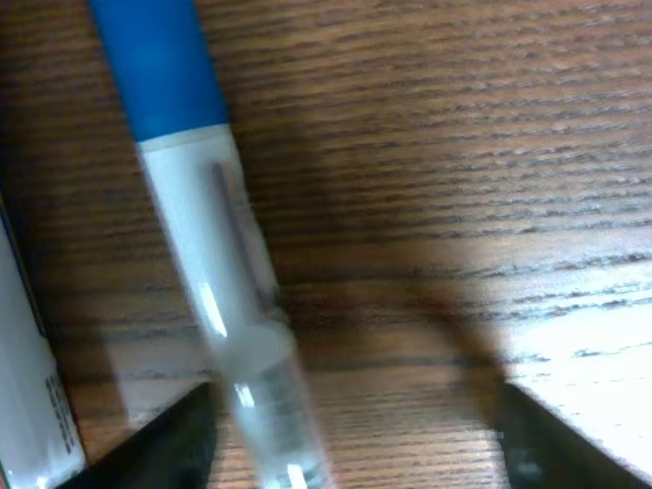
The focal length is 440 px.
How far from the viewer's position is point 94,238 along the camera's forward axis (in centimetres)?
9.4

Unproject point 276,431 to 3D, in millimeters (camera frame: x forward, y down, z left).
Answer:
(95, 40, 10)

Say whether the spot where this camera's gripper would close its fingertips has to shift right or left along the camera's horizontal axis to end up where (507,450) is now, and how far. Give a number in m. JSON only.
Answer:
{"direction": "right", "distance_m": 0.029}

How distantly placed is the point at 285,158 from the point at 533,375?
0.228 feet

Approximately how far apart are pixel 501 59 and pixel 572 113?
0.017m

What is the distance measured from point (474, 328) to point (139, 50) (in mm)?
82

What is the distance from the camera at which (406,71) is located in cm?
7.8

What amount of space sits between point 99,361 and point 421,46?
0.311 ft

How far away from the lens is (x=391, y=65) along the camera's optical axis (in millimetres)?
78

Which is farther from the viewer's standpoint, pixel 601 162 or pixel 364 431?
pixel 364 431

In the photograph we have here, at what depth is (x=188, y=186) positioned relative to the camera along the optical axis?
0.080m

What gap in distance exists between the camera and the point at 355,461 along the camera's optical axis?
10.3cm

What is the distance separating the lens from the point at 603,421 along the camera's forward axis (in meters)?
0.094

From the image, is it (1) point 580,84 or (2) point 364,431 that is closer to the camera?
(1) point 580,84

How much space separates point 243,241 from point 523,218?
5.4 cm

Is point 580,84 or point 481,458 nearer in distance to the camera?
point 580,84

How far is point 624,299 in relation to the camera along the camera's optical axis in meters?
0.086

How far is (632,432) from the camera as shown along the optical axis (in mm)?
94

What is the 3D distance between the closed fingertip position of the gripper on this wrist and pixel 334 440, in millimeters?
14

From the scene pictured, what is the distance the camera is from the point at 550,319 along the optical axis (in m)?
0.089

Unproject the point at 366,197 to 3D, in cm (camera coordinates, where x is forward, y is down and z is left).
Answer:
(8.5, -0.9, -0.8)

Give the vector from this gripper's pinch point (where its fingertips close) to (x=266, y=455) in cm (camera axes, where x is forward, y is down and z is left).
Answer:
(0.3, 1.2, 2.0)

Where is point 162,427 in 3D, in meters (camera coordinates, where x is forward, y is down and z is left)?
(0.073, 0.030, 0.026)
